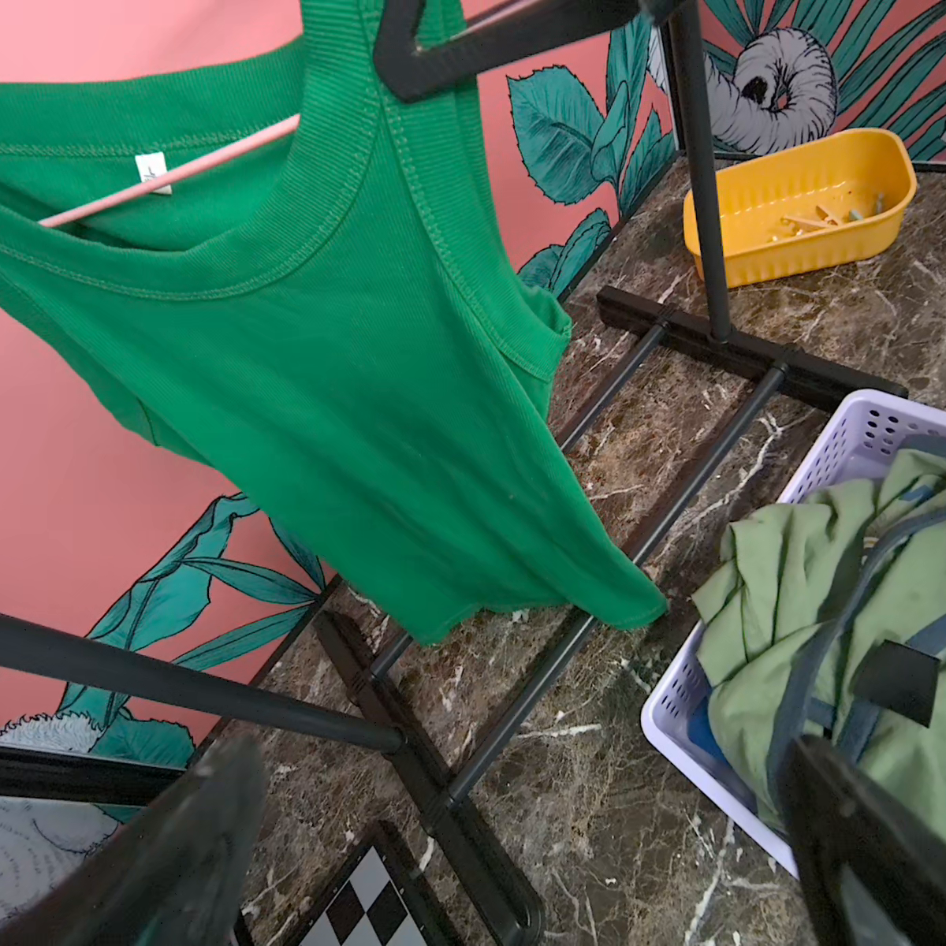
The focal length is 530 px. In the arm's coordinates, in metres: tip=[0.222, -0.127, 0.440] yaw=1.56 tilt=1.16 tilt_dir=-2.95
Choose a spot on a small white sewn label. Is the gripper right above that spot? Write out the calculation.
Small white sewn label: pixel (151, 162)
Spot straight below the gripper: (750, 855)
Gap right in the picture ~ -0.148 m
Gap up in the picture ~ 0.222 m
Picture right, in the arm's axes = (cos(yaw), sin(yaw)) = (cos(1.56), sin(1.56)) = (0.011, 1.000)
Picture up, in the arm's axes = (-sin(yaw), cos(yaw)) = (-1.000, 0.011)
Move = gap right * picture right + gap up * picture up = -0.148 * (0.011, 1.000) + 0.222 * (-1.000, 0.011) = (-0.224, -0.146) m
Target = tip + move = (0.222, -0.127) + (-0.224, -0.146) = (-0.002, -0.273) m
Length of the move = sqrt((-0.224)**2 + (-0.146)**2) = 0.267 m
Lined up (within 0.02 m)? 0.267 >= 0.02, so no
